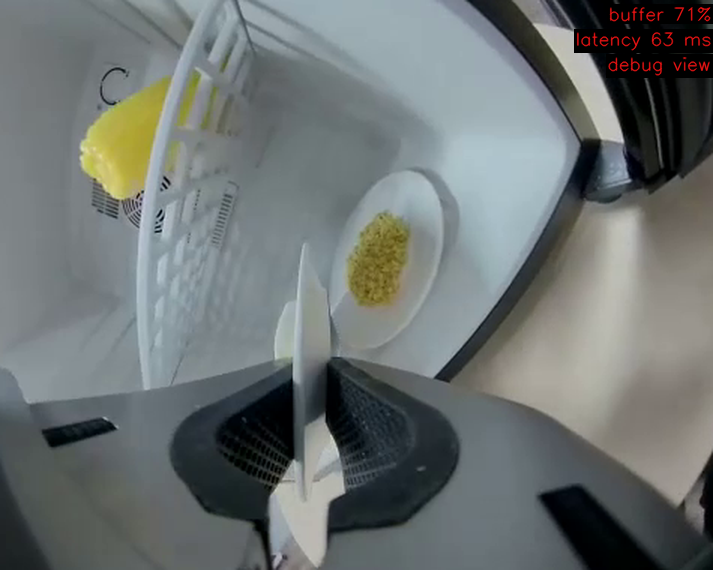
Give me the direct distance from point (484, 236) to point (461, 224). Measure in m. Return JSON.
{"result_m": 0.017}
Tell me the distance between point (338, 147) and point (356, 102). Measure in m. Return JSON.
{"result_m": 0.084}
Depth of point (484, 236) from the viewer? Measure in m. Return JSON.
{"result_m": 0.119}
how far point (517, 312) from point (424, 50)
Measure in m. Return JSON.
{"result_m": 0.160}
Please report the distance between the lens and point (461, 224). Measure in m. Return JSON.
{"result_m": 0.131}
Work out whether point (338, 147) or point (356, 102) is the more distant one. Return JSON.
{"result": "point (338, 147)"}
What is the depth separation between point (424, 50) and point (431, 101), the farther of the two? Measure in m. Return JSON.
{"result_m": 0.039}
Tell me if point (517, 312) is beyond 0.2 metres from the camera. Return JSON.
{"result": false}
